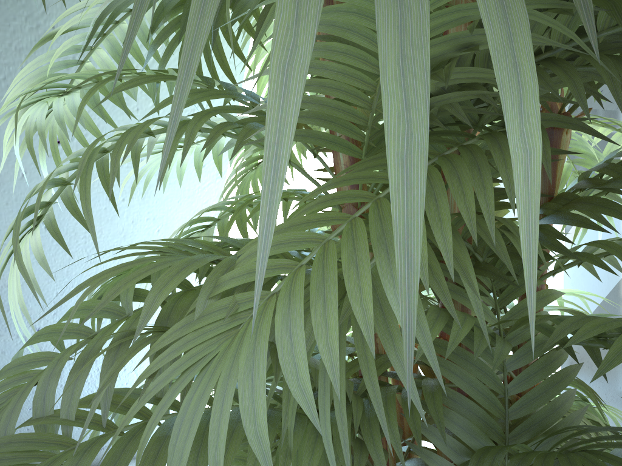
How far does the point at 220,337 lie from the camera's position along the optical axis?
298 millimetres

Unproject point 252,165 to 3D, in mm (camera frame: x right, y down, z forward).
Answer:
(-78, -89, 712)

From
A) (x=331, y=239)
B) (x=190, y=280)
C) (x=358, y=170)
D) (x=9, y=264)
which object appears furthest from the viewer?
(x=190, y=280)

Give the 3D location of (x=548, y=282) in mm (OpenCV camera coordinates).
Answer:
(820, 171, 1857)

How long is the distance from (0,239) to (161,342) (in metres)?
1.23

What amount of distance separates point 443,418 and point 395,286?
0.16m

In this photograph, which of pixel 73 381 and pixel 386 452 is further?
pixel 386 452

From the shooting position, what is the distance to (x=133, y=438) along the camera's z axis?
1.09ft

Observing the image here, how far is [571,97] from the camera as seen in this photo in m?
0.48

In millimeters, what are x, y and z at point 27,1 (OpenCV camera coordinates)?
(-535, -437, 1015)

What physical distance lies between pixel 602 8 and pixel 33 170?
1.26 m

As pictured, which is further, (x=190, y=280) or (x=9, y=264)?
(x=190, y=280)

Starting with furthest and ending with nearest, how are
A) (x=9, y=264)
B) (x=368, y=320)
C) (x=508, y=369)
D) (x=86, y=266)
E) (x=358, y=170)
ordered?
1. (x=86, y=266)
2. (x=9, y=264)
3. (x=508, y=369)
4. (x=358, y=170)
5. (x=368, y=320)

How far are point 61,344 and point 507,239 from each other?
386mm

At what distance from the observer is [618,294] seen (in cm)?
163

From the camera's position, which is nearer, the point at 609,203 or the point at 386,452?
the point at 609,203

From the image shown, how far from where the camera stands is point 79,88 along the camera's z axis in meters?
0.54

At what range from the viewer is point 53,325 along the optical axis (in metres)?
0.41

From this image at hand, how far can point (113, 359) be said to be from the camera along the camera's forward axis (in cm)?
36

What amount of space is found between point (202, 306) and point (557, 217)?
0.30 metres

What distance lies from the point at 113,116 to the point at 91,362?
98cm

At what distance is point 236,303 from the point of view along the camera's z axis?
31cm

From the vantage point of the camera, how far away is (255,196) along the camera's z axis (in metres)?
0.57
